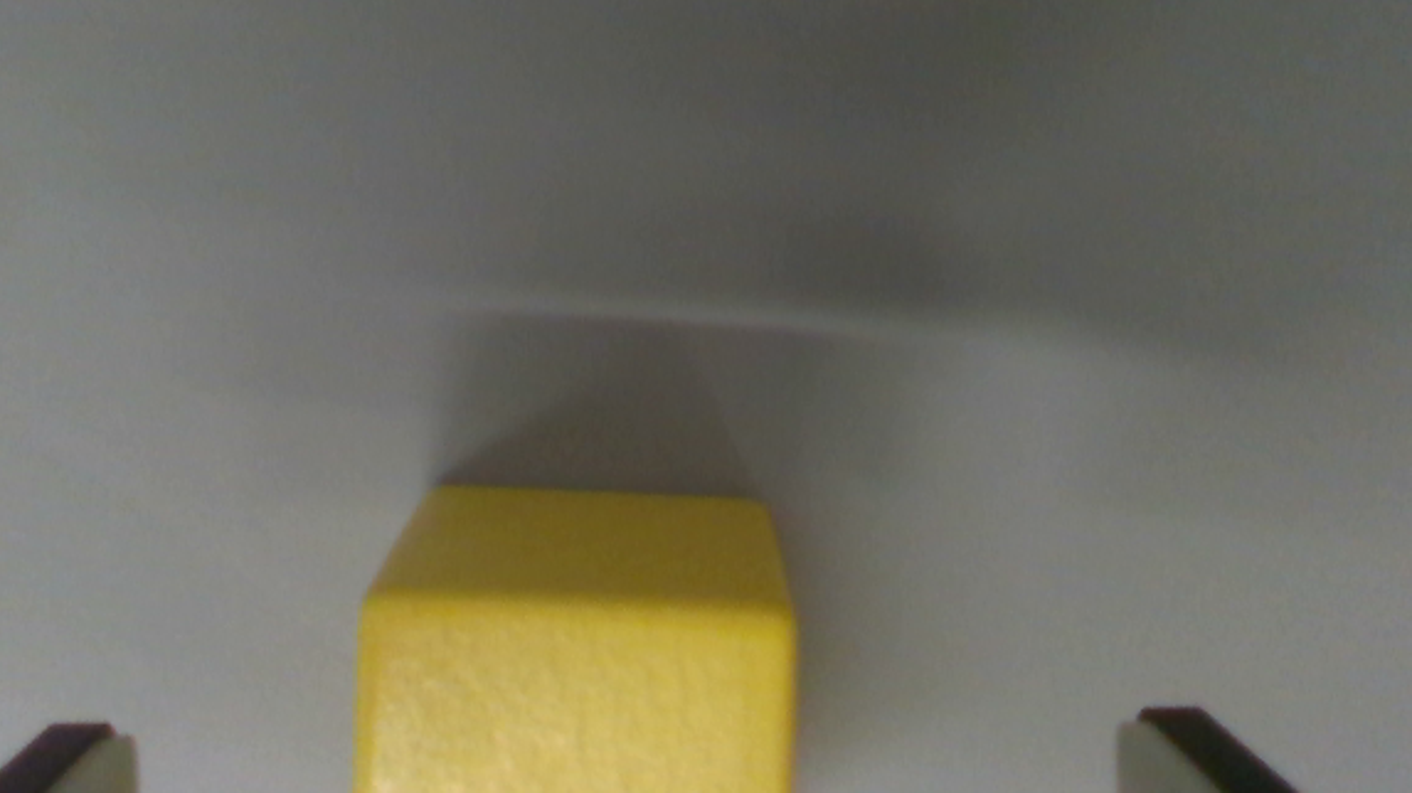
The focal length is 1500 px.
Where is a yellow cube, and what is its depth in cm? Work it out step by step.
Position in the image: (565, 644)
Opposite edges: (361, 640), (794, 640)
Apparent size = 794 - 361 = 433 px
True size ≈ 4.3 cm
Distance from the camera = focal length × true size / apparent size = 1500 × 4.3 / 433 = 14.9 cm
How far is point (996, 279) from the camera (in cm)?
18.5
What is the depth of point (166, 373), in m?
0.189
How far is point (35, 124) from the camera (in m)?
0.187
